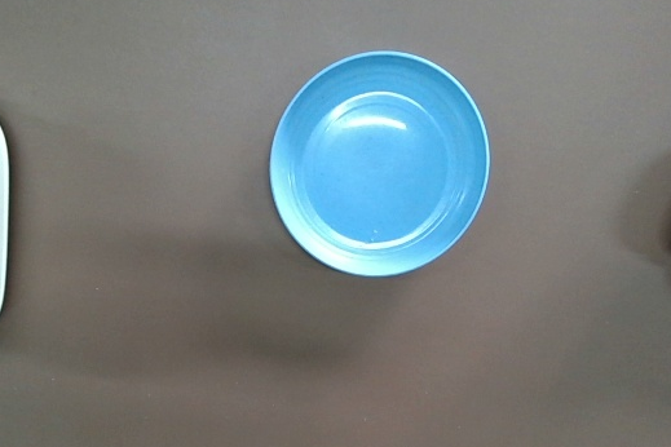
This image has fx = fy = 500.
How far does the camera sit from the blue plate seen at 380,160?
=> 470 mm
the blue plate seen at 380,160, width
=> 198 mm
